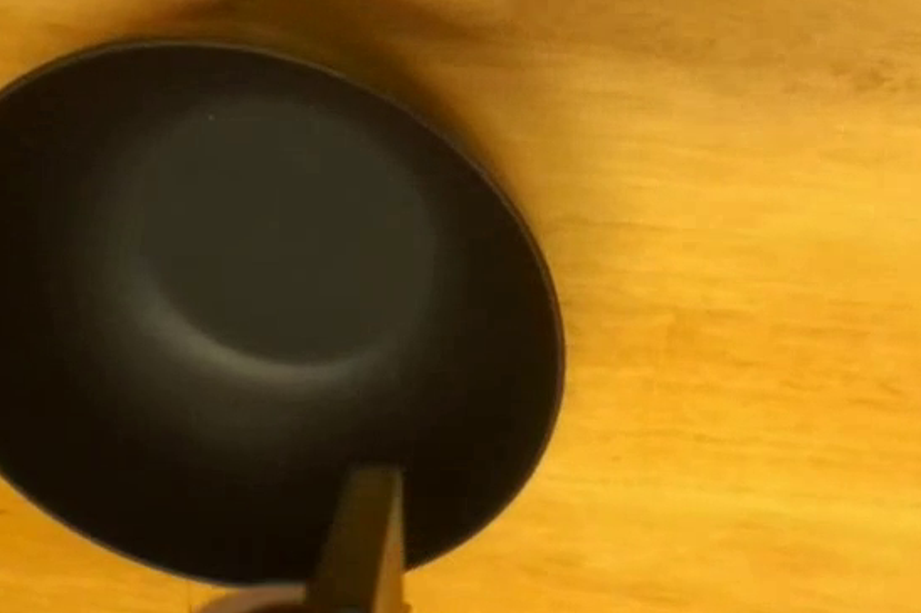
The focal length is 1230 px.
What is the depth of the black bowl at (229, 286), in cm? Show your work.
Actual span ≈ 15.4 cm
Edge pixels: (159, 566), (309, 64)
Span in pixels = √((309 - 159)² + (566 - 64)²) = 524 px
Depth = focal length · actual span / span in pixels = 1230 · 15.4 / 524 = 36.1 cm
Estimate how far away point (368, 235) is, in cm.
37.6
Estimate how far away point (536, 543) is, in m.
0.45
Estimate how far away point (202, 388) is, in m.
0.40
